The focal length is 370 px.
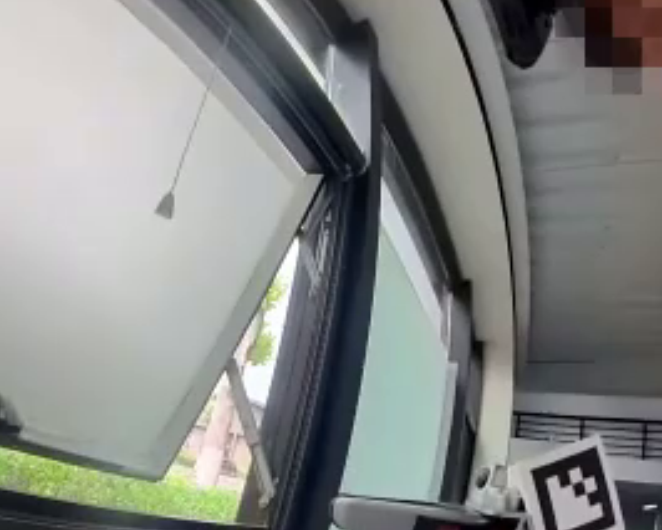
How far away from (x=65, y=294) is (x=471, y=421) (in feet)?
9.671

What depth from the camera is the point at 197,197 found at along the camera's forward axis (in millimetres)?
685

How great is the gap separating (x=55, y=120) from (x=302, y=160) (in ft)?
1.740

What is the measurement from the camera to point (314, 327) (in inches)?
28.30

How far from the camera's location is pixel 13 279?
410 millimetres

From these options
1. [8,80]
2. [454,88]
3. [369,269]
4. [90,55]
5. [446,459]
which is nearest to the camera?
[8,80]

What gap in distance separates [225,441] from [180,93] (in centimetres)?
66.6

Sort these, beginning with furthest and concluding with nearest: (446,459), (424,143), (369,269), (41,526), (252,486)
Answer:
(446,459)
(424,143)
(369,269)
(252,486)
(41,526)

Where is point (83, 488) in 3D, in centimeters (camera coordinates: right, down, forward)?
(-40.9, 39.5, 48.0)

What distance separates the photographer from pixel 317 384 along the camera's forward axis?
0.641 m

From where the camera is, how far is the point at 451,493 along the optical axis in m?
1.967

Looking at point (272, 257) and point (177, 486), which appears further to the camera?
point (272, 257)

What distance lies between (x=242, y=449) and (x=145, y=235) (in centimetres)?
44.2

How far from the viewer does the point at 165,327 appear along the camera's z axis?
2.135 ft

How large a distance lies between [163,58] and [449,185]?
159.3 centimetres

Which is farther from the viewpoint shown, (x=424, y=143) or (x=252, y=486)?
(x=424, y=143)

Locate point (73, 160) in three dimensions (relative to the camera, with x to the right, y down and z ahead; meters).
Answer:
(-0.362, -0.180, 0.481)

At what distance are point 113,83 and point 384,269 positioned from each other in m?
0.934

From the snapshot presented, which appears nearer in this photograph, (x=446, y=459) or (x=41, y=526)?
(x=41, y=526)

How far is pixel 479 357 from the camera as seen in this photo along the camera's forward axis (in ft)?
10.552

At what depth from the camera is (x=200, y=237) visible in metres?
0.701

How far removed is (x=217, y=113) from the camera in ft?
2.318

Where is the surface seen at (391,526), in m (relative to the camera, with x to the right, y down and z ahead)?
(0.054, 0.165, 0.226)
